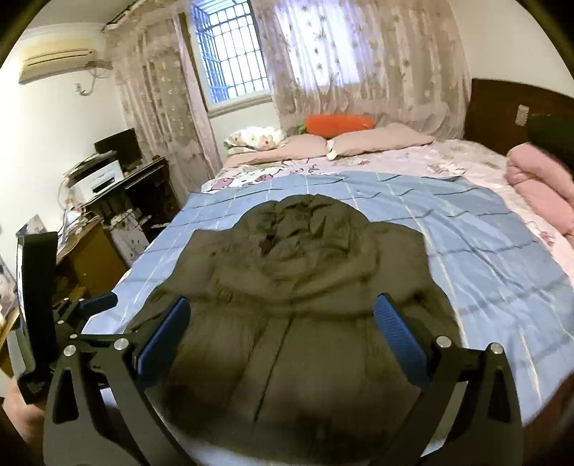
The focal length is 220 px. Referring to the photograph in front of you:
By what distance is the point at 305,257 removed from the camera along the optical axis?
0.377 meters

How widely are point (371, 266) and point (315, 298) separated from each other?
0.359ft

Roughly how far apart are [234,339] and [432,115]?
1871 mm

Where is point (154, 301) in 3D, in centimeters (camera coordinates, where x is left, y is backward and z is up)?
(28.6, -41.1, -15.0)

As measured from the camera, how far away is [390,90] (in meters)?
1.241

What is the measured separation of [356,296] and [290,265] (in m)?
0.124

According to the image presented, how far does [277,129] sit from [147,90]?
51.32 inches

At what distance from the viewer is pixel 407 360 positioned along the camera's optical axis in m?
0.070

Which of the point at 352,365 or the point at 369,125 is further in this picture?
the point at 369,125

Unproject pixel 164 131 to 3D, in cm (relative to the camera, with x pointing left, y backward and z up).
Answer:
(103.9, -156.9, 88.4)

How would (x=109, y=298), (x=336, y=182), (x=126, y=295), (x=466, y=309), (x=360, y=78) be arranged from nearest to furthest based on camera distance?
(x=109, y=298), (x=466, y=309), (x=126, y=295), (x=336, y=182), (x=360, y=78)

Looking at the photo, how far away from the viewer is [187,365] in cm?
27.9

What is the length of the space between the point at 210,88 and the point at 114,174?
106.8cm

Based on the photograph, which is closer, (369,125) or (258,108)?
(369,125)

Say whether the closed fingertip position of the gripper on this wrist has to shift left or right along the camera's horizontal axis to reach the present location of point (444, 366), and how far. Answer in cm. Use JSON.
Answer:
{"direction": "right", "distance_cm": 5.4}

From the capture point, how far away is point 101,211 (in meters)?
1.160

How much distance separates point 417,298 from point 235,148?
1.369m

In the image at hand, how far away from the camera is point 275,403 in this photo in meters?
0.221

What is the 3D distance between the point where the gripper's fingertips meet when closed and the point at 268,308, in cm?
26.8

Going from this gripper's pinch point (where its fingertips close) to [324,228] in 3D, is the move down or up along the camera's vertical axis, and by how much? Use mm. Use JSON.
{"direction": "up", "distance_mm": 45}

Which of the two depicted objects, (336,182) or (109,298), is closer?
(109,298)

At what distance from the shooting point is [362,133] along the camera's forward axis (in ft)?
4.085

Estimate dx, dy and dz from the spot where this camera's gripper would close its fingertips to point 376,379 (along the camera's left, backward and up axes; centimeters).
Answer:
(-11.4, -8.3, -14.6)

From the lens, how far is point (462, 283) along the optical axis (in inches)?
13.42

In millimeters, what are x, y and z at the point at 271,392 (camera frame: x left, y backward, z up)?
(17, -235, -209)

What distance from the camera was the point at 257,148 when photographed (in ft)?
4.280

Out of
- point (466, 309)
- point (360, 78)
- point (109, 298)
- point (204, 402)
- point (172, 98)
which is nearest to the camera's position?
point (109, 298)
